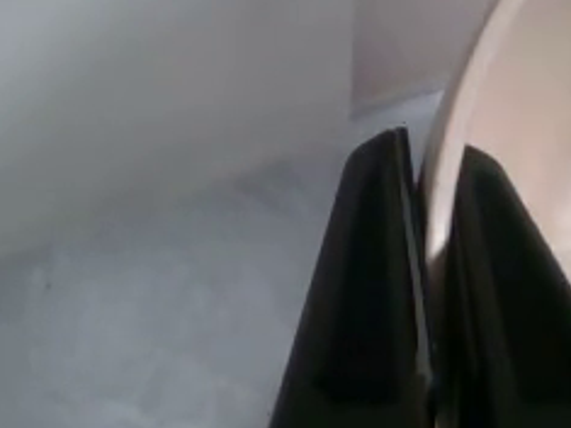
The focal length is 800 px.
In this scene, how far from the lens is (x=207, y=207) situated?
0.69 m

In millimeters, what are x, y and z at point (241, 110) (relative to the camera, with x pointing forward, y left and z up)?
(458, 24, 59)

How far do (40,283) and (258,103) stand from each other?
32.7cm

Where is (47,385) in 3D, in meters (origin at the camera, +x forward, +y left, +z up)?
(0.681, 0.195, -0.142)

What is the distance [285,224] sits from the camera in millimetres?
686

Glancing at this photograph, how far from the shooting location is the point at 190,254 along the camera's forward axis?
68.8cm

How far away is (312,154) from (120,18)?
1.330 ft

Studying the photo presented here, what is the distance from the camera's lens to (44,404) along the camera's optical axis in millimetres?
678

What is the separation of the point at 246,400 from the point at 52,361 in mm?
166

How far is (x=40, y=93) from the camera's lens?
13.71 inches

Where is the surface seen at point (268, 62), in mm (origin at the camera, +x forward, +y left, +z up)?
(402, 8, 76)

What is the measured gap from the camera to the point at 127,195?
0.54 m

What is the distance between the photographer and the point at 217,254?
68.7 cm

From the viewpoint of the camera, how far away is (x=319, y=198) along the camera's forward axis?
0.69 meters

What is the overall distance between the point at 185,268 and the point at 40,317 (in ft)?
0.42

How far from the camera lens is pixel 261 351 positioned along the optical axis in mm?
673
